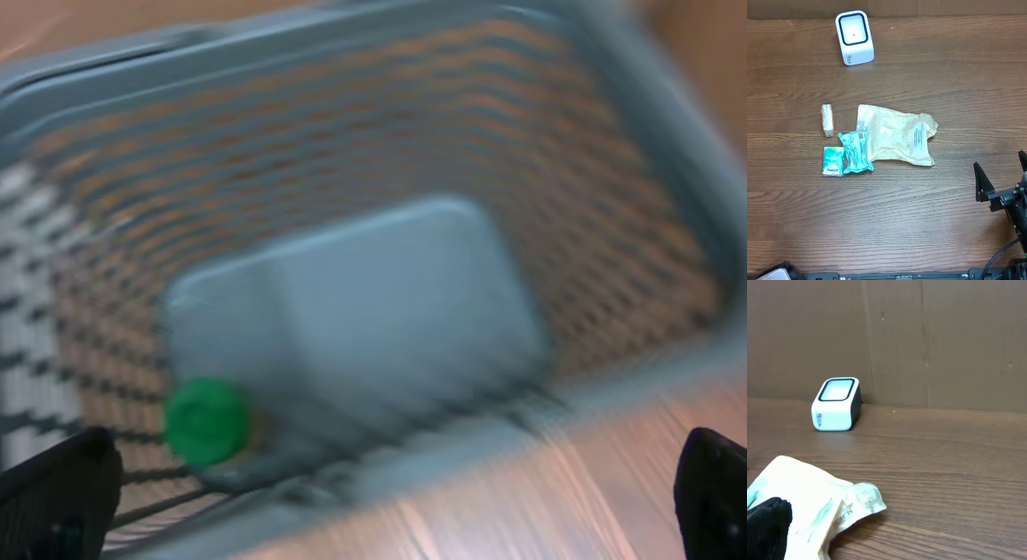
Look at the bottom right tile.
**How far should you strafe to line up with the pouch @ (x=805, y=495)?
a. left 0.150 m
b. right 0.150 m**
a

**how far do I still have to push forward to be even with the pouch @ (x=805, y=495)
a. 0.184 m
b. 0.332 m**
a

